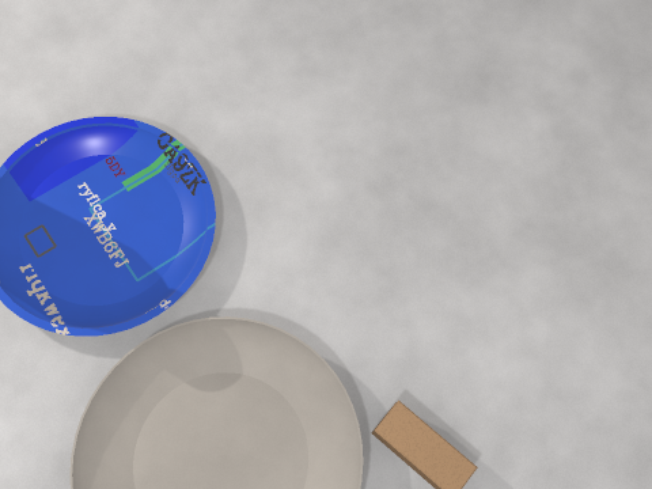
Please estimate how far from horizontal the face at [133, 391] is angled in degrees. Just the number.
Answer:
25
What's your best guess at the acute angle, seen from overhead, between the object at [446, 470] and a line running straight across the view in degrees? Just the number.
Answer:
41
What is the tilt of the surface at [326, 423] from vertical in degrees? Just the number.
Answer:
66
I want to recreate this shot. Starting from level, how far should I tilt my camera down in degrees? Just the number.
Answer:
71
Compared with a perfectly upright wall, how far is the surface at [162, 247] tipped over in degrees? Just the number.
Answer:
90
